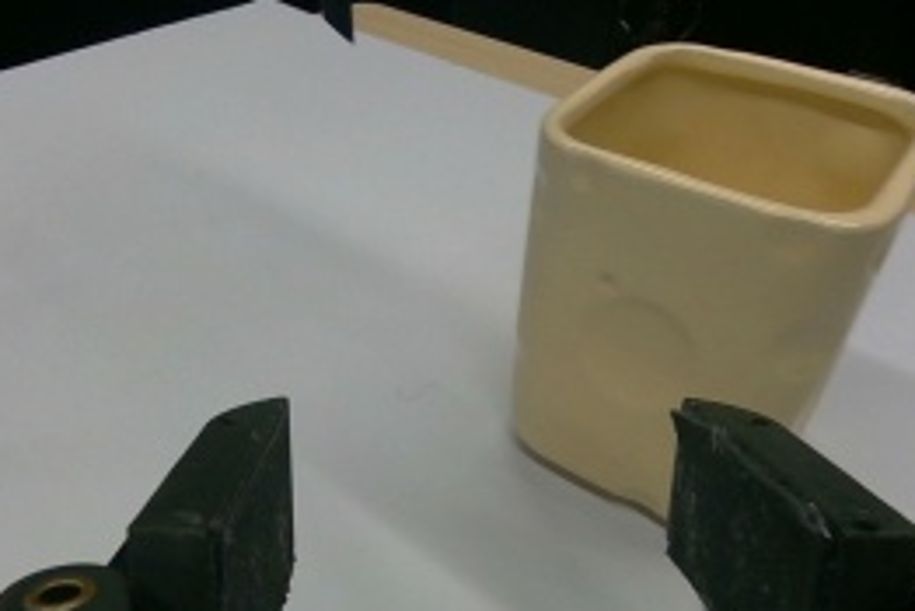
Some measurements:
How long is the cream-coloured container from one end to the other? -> Approx. 13 cm
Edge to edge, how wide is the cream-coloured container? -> Approx. 8 cm
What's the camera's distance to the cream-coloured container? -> Approx. 22 cm
